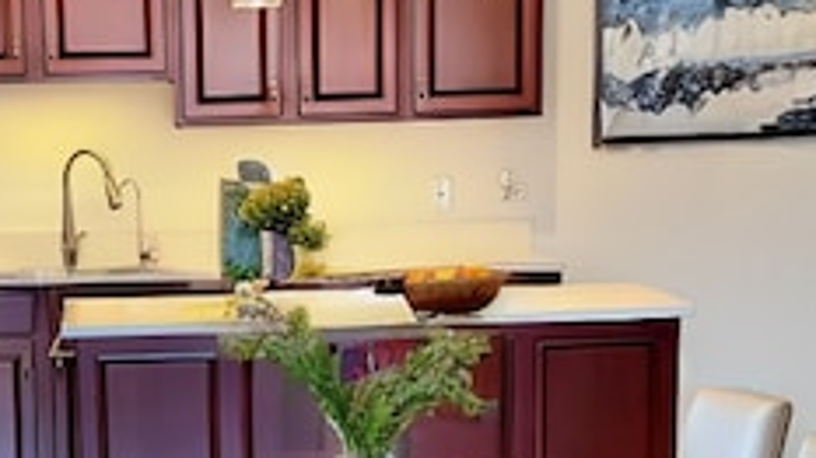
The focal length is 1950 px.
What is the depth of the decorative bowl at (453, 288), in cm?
492.2
